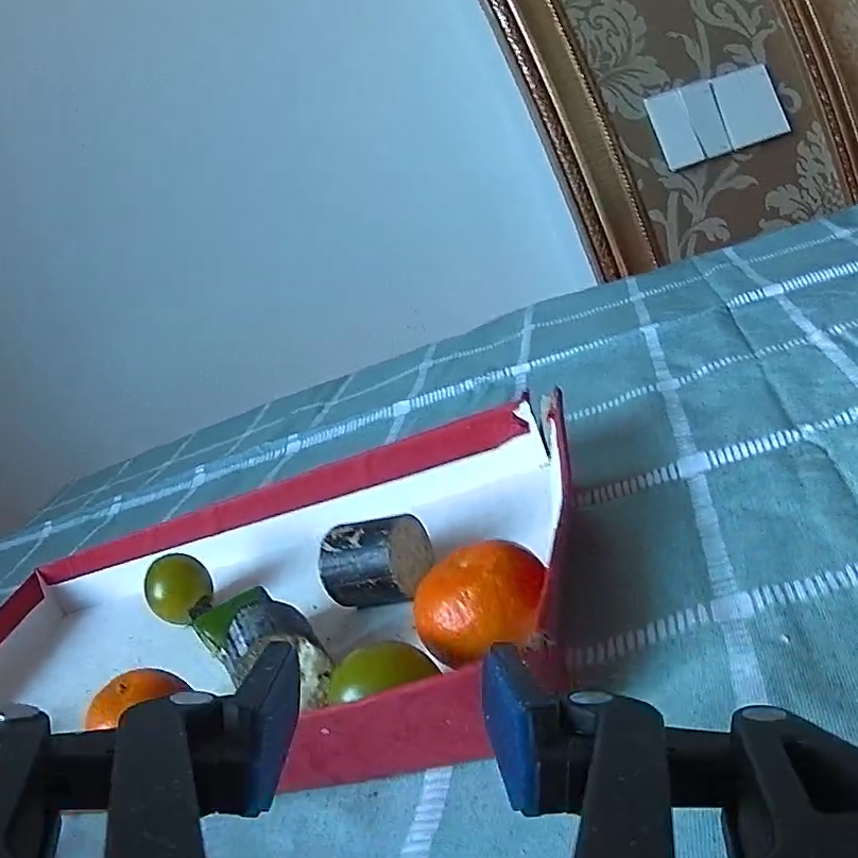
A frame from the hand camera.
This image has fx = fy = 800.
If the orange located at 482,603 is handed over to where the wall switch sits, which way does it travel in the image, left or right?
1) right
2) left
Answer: 1
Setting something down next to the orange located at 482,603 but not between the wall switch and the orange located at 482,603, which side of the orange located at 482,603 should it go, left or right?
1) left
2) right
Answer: 1
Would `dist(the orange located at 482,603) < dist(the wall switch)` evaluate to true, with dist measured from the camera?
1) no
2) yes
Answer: 2
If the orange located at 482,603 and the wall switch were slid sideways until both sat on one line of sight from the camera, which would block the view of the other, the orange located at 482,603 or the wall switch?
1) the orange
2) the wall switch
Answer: 1
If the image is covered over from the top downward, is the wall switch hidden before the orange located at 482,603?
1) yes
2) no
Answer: 1
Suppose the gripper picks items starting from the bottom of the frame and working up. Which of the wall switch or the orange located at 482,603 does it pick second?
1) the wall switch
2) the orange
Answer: 1
